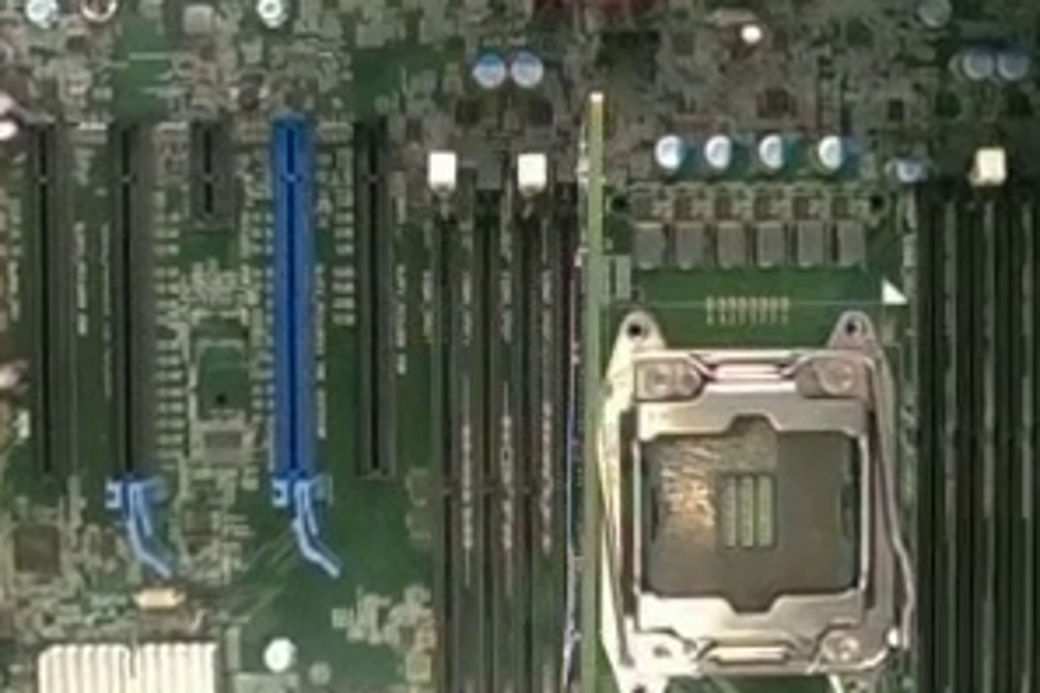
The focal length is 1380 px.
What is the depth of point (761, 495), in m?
0.355
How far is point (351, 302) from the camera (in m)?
0.353
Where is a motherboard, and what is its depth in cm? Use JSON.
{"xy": [463, 351], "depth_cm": 35.3}
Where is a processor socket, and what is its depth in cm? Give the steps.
Location: (751, 470)
Opposite edges: (751, 352), (757, 674)
Size in the image = sqrt((757 - 751)^2 + (674 - 352)^2) = 322 px
True size: about 8.3 cm
Distance = focal length * true size / size in the image = 1380 * 8.3 / 322 = 35.6 cm
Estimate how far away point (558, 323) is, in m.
0.354
